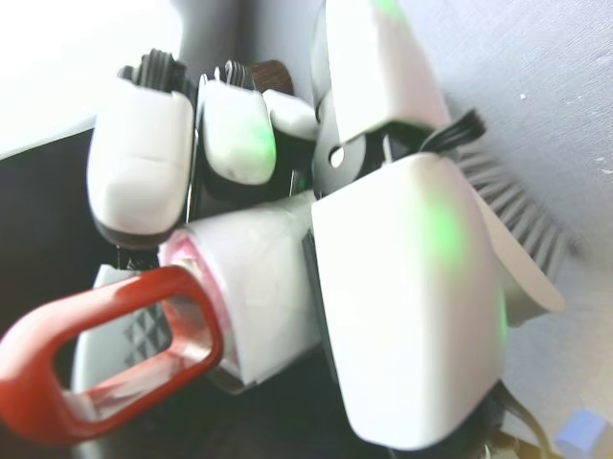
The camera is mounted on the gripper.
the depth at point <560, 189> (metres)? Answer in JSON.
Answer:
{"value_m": 0.190}
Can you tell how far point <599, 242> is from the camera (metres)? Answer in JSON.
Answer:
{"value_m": 0.186}
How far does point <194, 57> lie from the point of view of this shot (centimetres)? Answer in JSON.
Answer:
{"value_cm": 42.4}
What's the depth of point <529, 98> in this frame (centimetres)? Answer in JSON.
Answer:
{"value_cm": 18.0}
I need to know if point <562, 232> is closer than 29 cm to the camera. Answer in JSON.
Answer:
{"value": true}
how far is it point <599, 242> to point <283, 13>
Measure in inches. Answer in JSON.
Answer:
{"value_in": 14.9}
